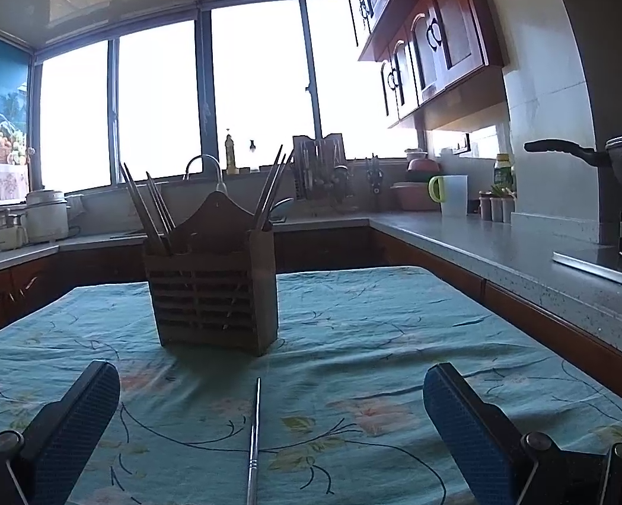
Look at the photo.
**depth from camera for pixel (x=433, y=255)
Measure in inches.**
30.7

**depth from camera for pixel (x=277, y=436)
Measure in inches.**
9.6

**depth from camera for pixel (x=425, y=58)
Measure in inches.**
50.3

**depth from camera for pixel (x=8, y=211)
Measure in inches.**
57.8

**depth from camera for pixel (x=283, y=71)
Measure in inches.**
81.3

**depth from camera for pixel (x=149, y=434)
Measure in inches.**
9.3

